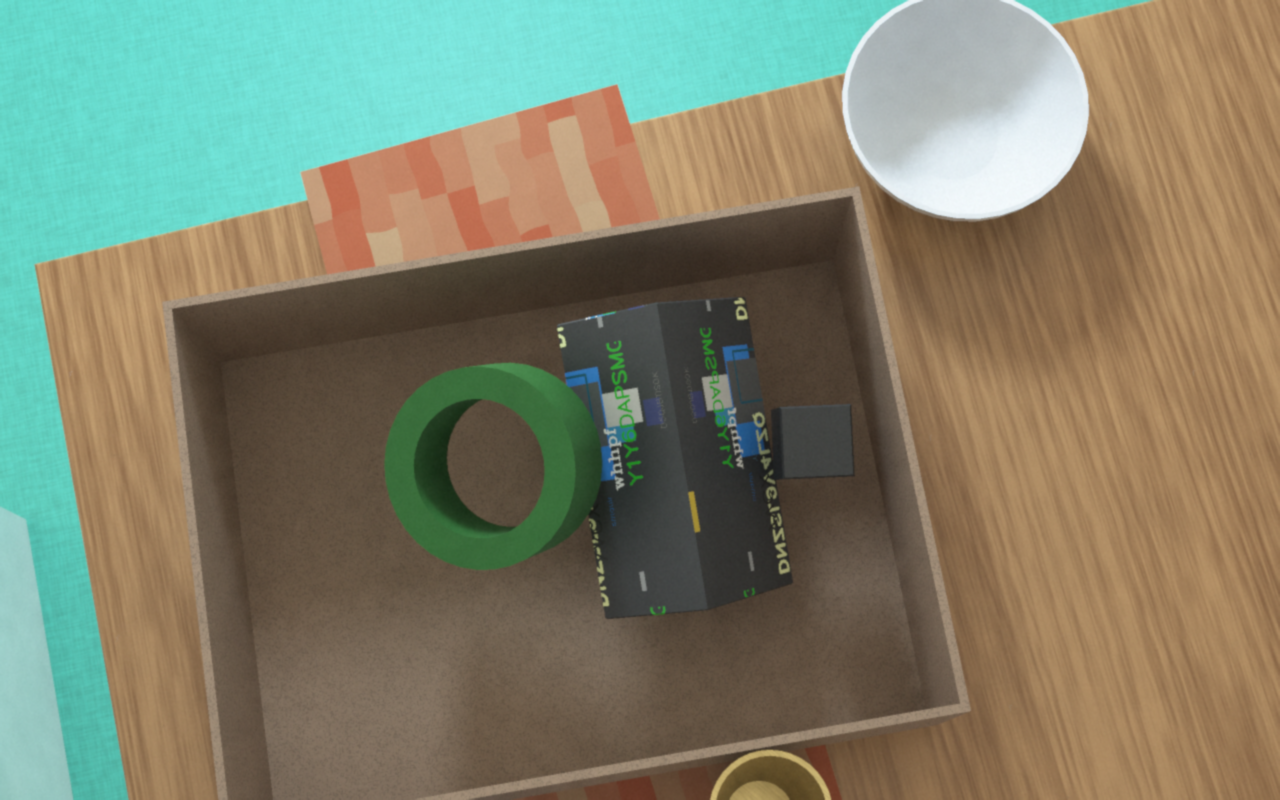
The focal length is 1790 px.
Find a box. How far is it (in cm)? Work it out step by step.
Position in the image: (678, 457)
Edges: (650, 304), (701, 610)
Apparent size = sqrt((701 - 650)**2 + (610 - 304)**2) = 310 px
Physical size ~ 16.8 cm
Depth = focal length * physical size / apparent size = 1790 * 16.8 / 310 = 97.0 cm
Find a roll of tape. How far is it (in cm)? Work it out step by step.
Position in the image: (433, 489)
Edges: (393, 505), (592, 419)
Apparent size = sqrt((592 - 393)**2 + (505 - 419)**2) = 217 px
Physical size ~ 11.9 cm
Depth = focal length * physical size / apparent size = 1790 * 11.9 / 217 = 98.2 cm
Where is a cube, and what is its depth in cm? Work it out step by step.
Position in the image: (812, 442)
Edges: (772, 443), (852, 440)
Apparent size = sqrt((852 - 772)**2 + (443 - 440)**2) = 80 px
Physical size ~ 4.5 cm
Depth = focal length * physical size / apparent size = 1790 * 4.5 / 80 = 100.7 cm
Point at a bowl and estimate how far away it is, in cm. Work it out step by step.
Position in the image: (965, 107)
Edges: (843, 110), (1088, 110)
Apparent size = 1088 - 843 = 245 px
Physical size ~ 15.0 cm
Depth = focal length * physical size / apparent size = 1790 * 15.0 / 245 = 109.6 cm
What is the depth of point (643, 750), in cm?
106.4
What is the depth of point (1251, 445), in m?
1.108
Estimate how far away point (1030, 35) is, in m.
1.128
